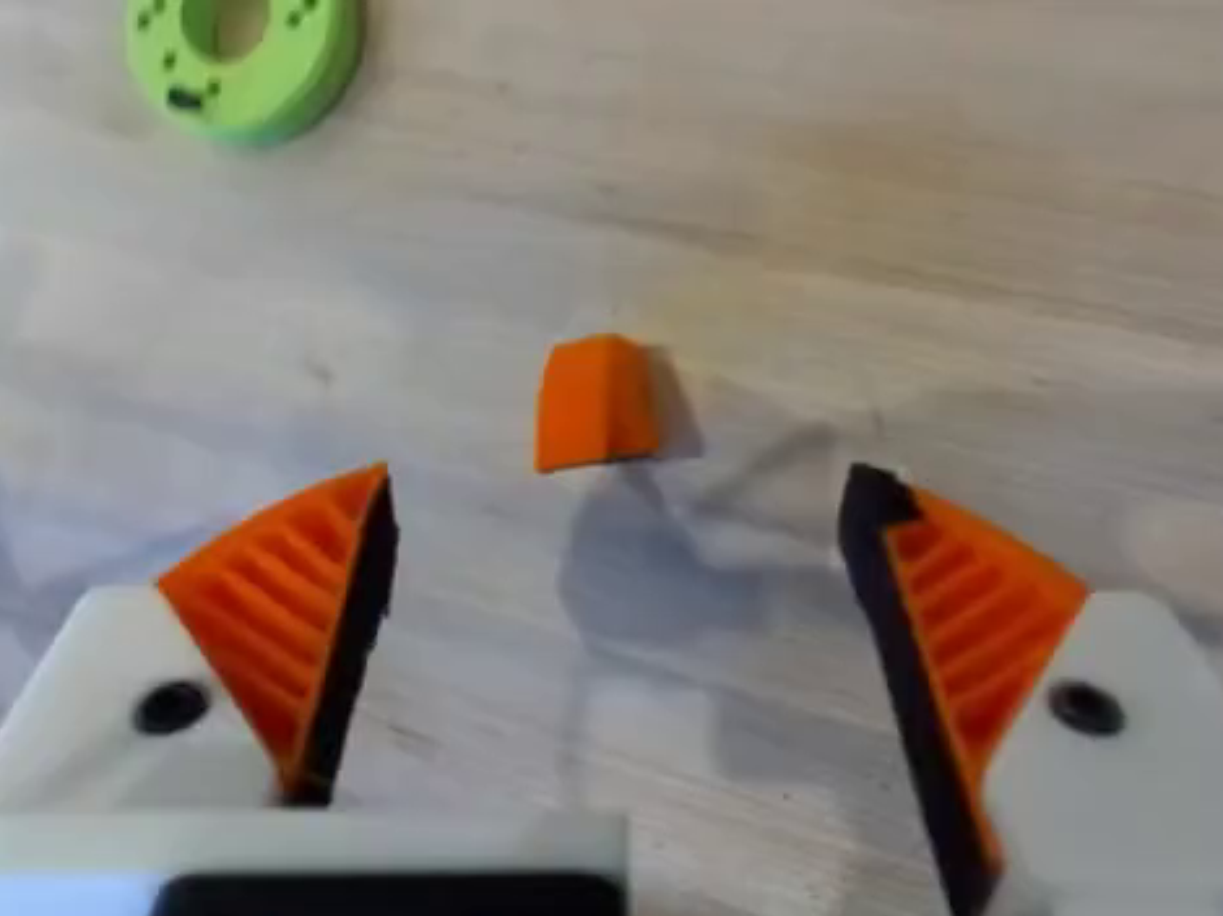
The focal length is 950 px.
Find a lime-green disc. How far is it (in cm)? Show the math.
Pixel: (251, 100)
Edge pixels: (134, 72), (352, 72)
Span in the image = 352 - 134 = 218 px
Actual span: about 8.3 cm
Depth = focal length * actual span / span in the image = 950 * 8.3 / 218 = 36.2 cm
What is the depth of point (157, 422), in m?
0.376
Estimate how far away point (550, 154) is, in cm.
33.8
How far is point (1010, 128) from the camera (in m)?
0.302
